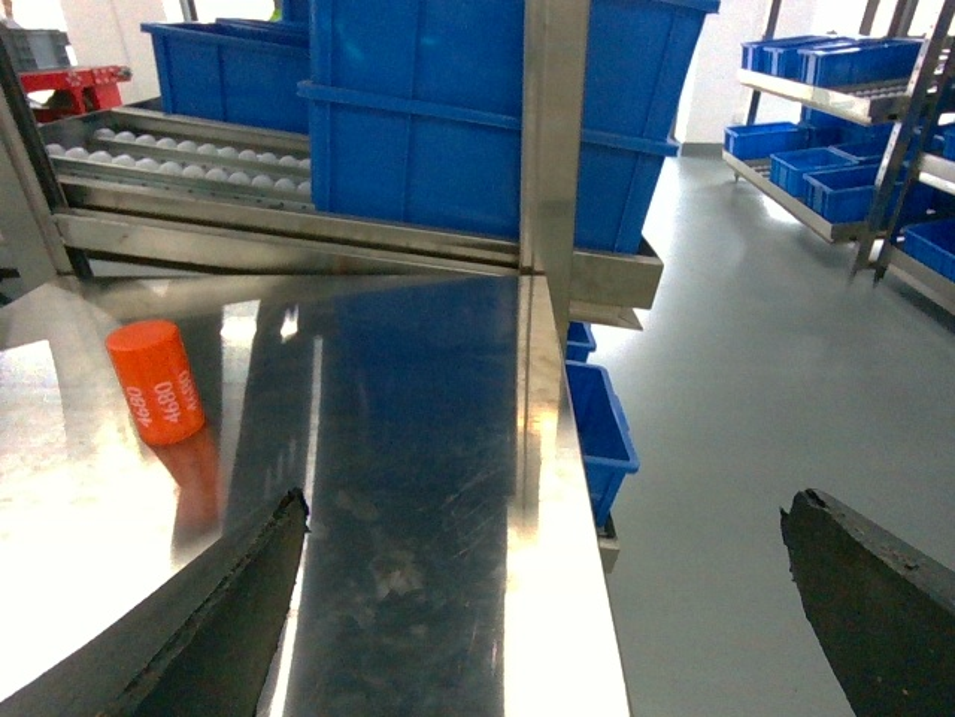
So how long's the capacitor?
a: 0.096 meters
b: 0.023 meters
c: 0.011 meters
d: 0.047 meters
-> a
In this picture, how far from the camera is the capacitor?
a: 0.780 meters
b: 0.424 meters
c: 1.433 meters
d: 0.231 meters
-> b
